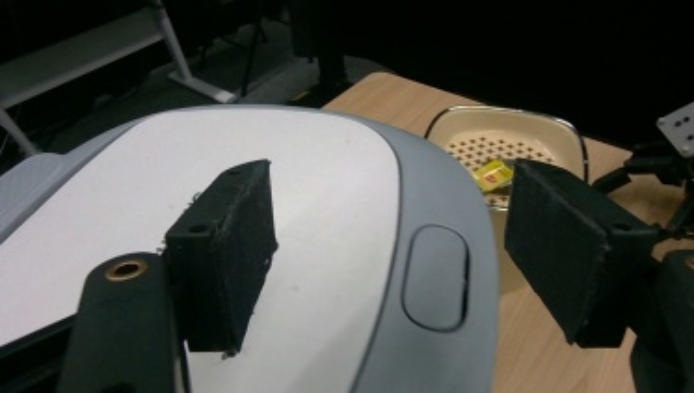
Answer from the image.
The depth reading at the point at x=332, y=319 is 13cm.
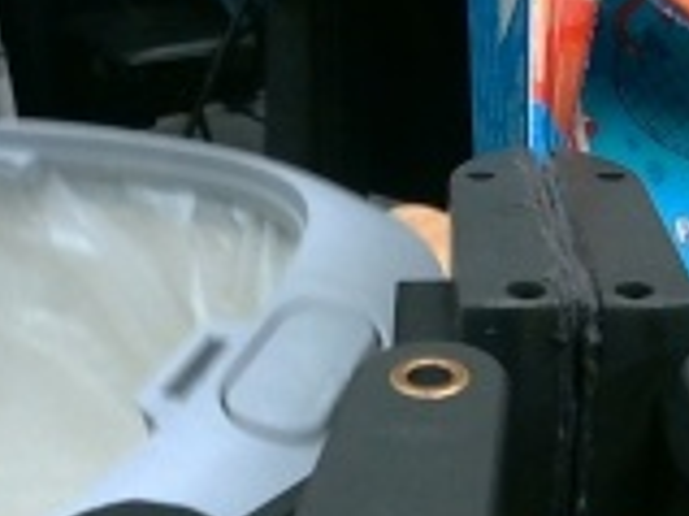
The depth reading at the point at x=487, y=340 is 8cm.
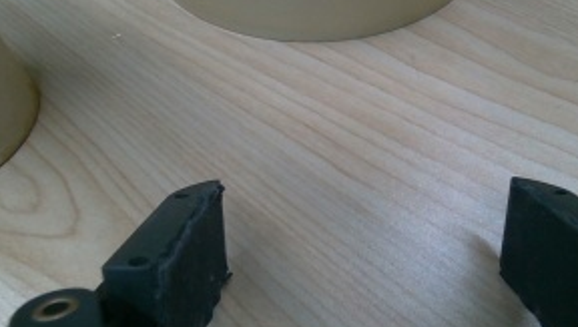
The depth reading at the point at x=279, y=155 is 12cm.
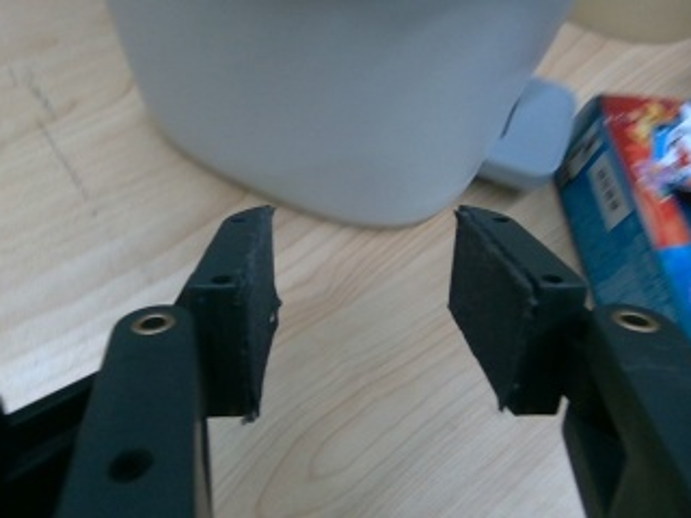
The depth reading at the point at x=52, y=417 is 7cm.
